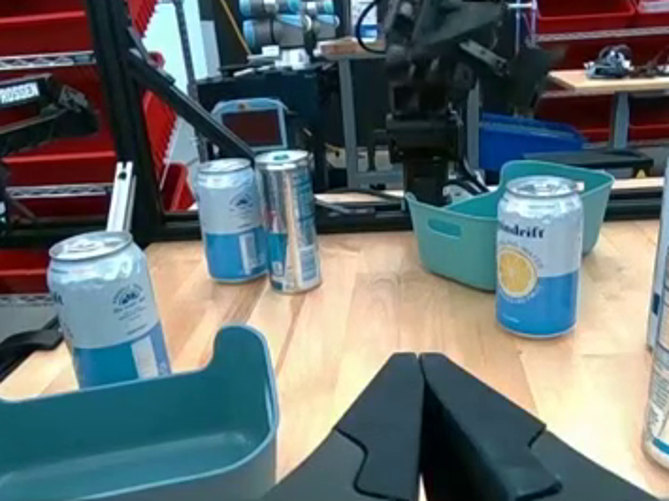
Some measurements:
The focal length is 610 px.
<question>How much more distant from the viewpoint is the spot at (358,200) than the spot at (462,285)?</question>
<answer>250mm.</answer>
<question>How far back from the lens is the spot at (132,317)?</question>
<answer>423mm.</answer>
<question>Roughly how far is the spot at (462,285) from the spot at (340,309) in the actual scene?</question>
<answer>127mm.</answer>
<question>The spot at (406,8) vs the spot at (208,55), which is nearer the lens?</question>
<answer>The spot at (406,8).</answer>
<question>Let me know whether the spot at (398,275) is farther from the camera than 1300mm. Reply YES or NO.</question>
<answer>NO.</answer>
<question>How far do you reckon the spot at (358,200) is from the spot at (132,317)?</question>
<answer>478mm.</answer>
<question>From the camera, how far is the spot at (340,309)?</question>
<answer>577mm.</answer>
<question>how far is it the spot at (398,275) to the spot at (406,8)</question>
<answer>259mm.</answer>
